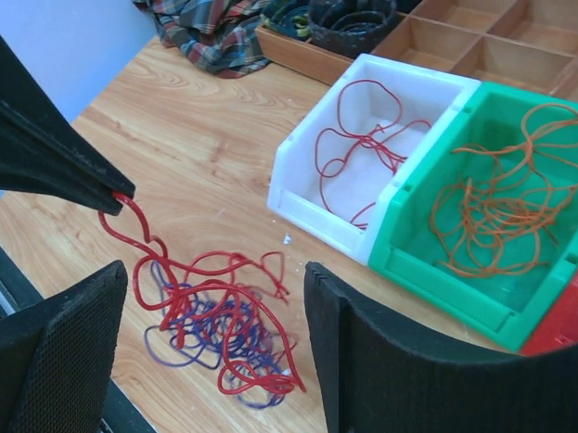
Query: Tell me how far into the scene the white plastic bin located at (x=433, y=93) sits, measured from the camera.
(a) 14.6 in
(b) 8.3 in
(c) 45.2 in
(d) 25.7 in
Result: a
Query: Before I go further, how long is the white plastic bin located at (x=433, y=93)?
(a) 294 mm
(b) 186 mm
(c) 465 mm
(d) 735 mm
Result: b
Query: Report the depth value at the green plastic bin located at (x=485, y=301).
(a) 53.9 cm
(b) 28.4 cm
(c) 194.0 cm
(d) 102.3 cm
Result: b
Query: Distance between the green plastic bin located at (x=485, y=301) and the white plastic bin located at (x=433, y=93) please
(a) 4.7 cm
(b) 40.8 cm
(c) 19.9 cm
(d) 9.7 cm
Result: c
